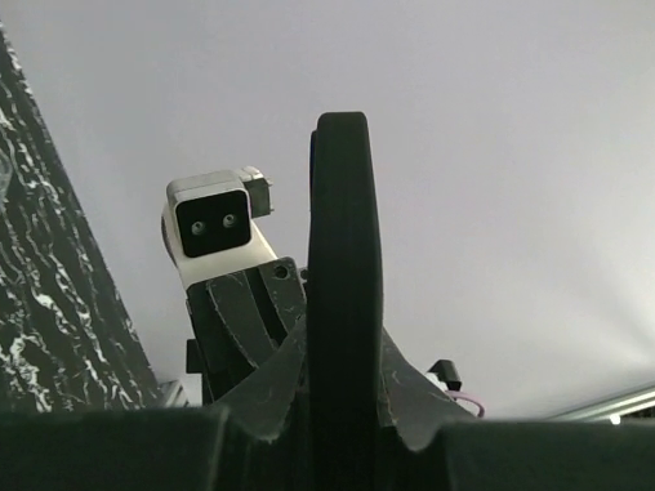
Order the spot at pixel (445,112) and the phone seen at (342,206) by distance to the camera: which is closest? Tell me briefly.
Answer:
Looks like the phone seen at (342,206).
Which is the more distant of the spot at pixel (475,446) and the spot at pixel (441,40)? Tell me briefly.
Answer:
The spot at pixel (441,40) is more distant.
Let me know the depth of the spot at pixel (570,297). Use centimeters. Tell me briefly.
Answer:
Looks like 87.9 cm.
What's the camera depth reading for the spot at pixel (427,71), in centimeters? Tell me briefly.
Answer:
Somewhere near 78.0 cm.
